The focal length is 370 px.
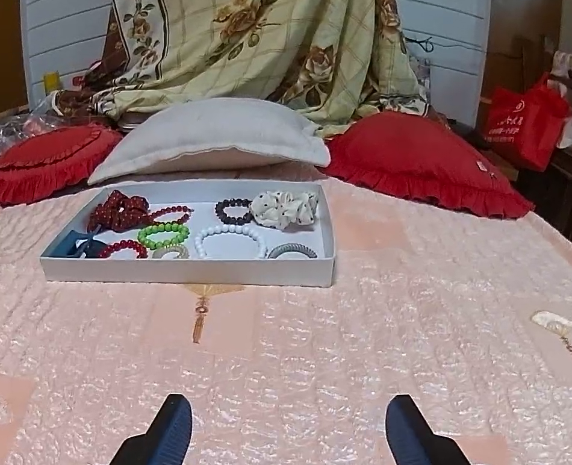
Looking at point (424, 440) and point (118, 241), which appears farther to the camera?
point (118, 241)

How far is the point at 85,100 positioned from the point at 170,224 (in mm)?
865

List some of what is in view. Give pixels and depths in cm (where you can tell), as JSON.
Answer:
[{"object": "pink bedspread", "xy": [280, 392], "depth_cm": 25.6}, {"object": "blue hair clip", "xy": [76, 246], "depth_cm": 41.6}, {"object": "green bracelet", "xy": [162, 234]}, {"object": "black bracelet", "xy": [233, 211]}, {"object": "spotted scrunchie", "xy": [284, 208], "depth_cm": 44.9}, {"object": "white bracelet", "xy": [230, 243]}]

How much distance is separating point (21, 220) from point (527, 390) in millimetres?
732

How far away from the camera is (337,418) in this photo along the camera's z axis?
0.236m

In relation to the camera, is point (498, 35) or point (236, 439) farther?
point (498, 35)

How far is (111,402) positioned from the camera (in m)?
0.239

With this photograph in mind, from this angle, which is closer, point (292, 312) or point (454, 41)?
point (292, 312)

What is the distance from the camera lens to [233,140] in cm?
60.2

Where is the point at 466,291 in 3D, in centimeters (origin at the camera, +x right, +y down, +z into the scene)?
(20.1, 5.9, 37.4)

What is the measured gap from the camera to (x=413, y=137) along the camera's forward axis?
653mm

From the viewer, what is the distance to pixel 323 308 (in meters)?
0.346

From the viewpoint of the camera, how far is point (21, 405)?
223mm

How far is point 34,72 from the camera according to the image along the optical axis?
3.746ft

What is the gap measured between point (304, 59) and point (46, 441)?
3.740ft

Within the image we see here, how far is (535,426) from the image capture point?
21.8 centimetres

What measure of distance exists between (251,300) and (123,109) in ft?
2.862

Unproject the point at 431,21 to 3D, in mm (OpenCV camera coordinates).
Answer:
(513, -795, 1124)
